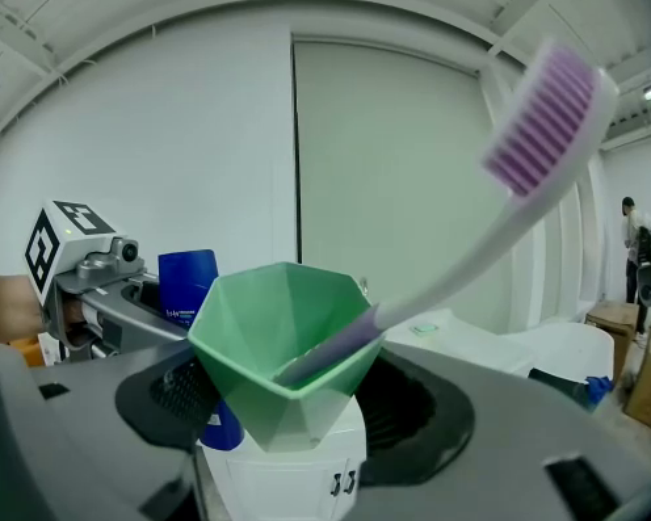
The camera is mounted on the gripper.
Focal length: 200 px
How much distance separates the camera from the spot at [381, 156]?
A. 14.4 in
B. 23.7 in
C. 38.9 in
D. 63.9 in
C. 38.9 in
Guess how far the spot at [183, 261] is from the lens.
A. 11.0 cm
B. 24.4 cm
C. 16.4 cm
A. 11.0 cm
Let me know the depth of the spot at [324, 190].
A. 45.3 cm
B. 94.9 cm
B. 94.9 cm
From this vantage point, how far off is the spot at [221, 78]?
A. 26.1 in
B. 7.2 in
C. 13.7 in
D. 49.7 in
A. 26.1 in
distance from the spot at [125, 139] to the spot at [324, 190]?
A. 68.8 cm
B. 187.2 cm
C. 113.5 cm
C. 113.5 cm
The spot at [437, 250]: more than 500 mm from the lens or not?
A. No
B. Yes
B. Yes
